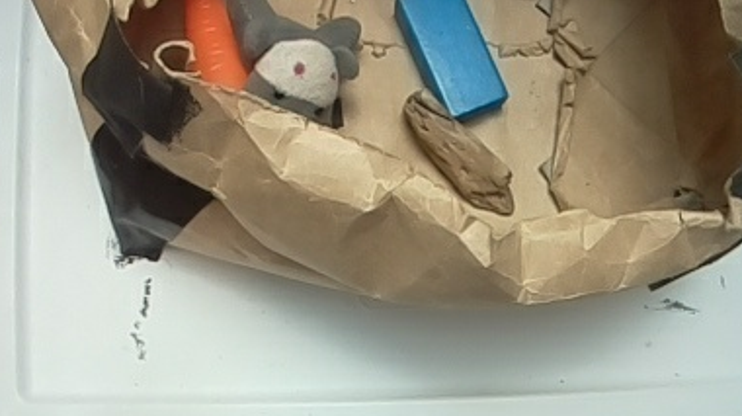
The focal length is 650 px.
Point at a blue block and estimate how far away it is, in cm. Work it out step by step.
Location: (440, 30)
Edge pixels: (419, 64), (481, 36)
Size in the image = √((481 - 419)² + (64 - 36)²) = 68 px
Physical size ≈ 3.1 cm
Depth = focal length × physical size / size in the image = 650 × 3.1 / 68 = 29.6 cm
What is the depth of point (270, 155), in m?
0.18
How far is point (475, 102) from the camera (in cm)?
28.3
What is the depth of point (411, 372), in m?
0.29
